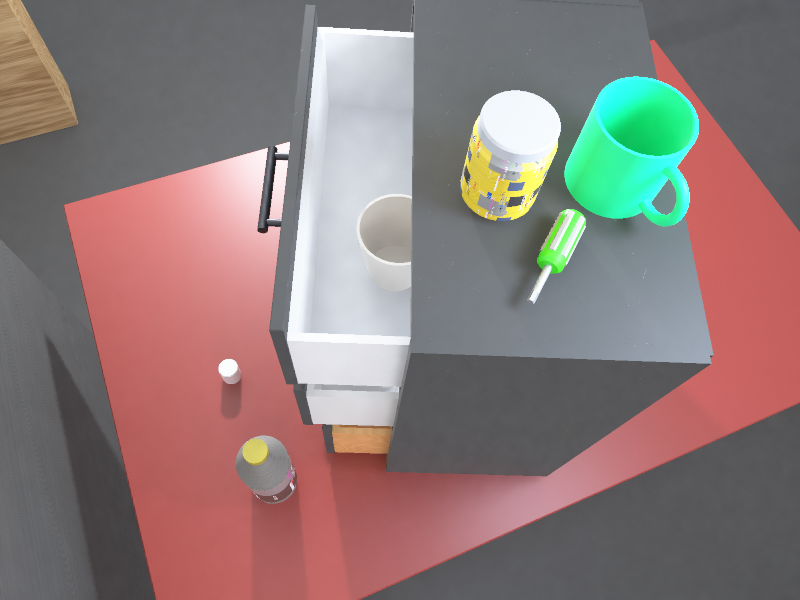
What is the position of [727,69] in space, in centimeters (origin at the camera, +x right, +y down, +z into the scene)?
(122.3, -86.1, 241.8)

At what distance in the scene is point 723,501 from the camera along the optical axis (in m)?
1.733

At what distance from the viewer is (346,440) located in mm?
909

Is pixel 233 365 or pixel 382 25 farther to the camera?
pixel 382 25

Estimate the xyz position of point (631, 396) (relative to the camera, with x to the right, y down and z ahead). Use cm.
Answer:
(22.1, 9.2, 61.9)

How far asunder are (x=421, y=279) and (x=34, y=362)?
2.933 feet

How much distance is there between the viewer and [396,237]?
2.415ft

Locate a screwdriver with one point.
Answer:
(558, 247)

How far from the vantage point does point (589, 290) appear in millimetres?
557

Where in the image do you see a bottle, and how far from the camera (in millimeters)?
[266, 469], 810 millimeters

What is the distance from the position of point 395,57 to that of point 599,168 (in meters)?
0.326

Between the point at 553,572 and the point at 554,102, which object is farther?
the point at 553,572

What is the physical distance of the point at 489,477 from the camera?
992 mm

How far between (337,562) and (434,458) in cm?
21.2

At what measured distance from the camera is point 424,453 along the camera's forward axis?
86.4 cm

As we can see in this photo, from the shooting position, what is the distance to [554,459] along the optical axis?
2.903 feet

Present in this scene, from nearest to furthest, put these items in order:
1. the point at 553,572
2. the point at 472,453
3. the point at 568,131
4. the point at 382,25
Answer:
1. the point at 568,131
2. the point at 472,453
3. the point at 553,572
4. the point at 382,25

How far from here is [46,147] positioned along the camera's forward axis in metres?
2.089

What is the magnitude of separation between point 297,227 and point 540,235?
0.742ft
